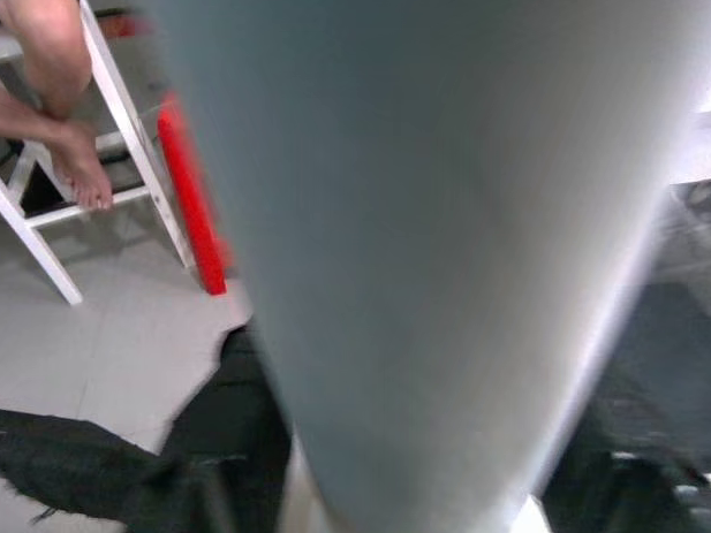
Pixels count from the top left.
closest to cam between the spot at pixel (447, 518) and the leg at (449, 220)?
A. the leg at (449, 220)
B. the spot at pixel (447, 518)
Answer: A
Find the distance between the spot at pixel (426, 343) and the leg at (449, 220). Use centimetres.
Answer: 1.5cm.
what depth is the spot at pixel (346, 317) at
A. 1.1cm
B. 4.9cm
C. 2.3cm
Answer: B
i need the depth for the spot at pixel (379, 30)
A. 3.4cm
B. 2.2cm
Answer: A
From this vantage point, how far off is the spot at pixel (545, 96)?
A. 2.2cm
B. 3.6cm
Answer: B
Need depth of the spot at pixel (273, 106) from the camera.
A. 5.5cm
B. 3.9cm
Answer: B
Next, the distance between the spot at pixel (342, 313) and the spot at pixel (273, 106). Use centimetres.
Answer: 2.2cm.
